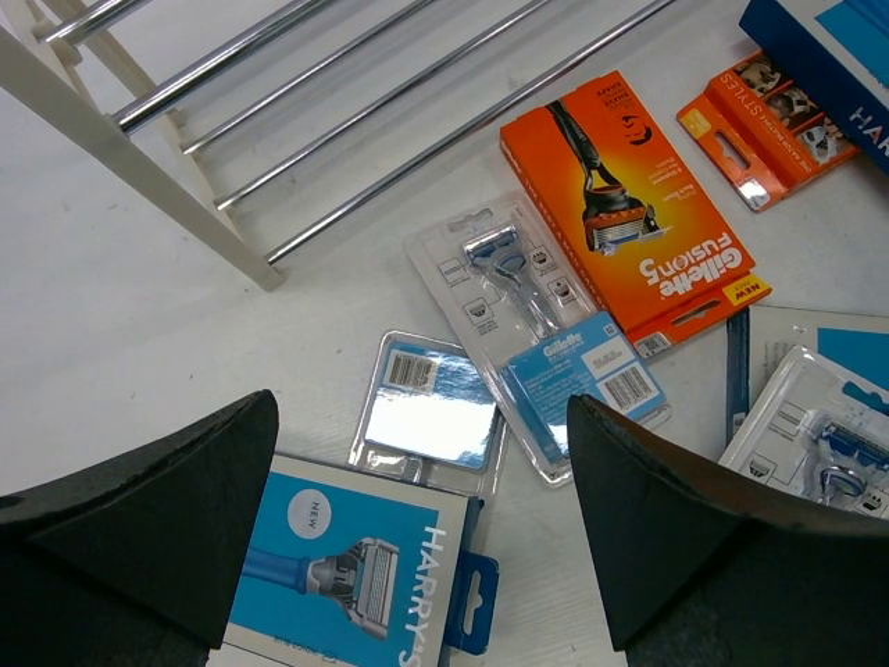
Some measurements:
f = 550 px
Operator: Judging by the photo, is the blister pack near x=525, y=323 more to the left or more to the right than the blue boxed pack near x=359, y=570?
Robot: right
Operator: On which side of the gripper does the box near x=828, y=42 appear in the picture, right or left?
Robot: right
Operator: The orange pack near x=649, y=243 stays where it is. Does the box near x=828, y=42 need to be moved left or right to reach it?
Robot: left
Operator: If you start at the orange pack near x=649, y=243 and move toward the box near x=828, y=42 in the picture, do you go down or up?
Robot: up
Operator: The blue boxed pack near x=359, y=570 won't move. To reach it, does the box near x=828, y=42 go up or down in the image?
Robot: down
